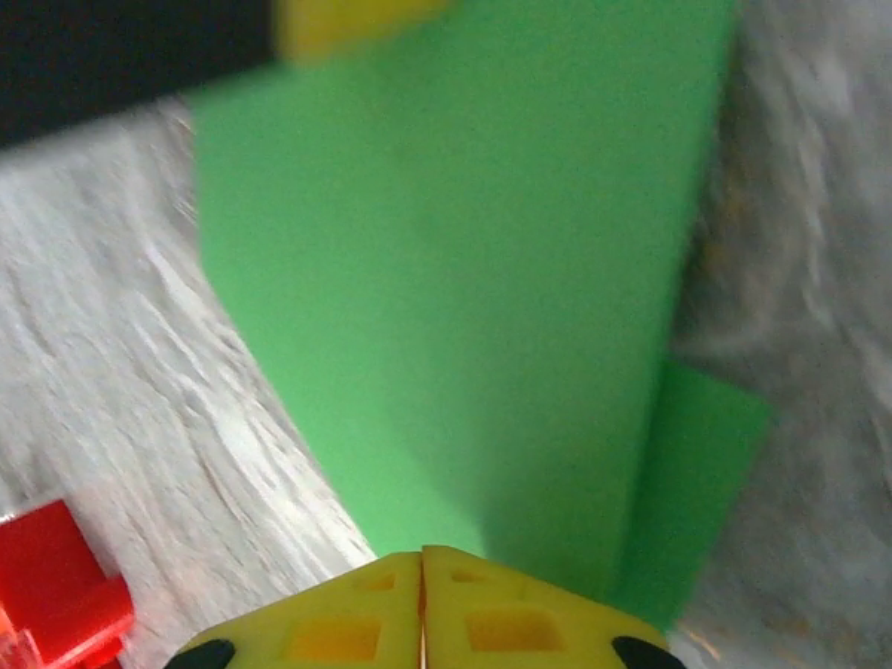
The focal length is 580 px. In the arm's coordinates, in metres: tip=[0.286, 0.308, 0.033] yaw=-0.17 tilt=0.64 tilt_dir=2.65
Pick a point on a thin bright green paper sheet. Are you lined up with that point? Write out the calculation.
Thin bright green paper sheet: pixel (448, 211)
Spot straight below the gripper: (471, 535)
Error right in the picture ≈ -0.005 m
Error up in the picture ≈ 0.057 m
Picture right, in the arm's axes = (cos(yaw), sin(yaw)) = (cos(-0.17), sin(-0.17)) = (0.986, -0.169)
Picture up, in the arm's axes = (-sin(yaw), cos(yaw)) = (0.169, 0.986)
Move = error right * picture right + error up * picture up = -0.005 * (0.986, -0.169) + 0.057 * (0.169, 0.986) = (0.005, 0.057) m
Goal = tip + move = (0.286, 0.308) + (0.005, 0.057) = (0.291, 0.365) m
Distance to move = sqrt(0.005^2 + 0.057^2) = 0.057 m
Lined up (within 0.02 m)? 0.057 >= 0.02, so no
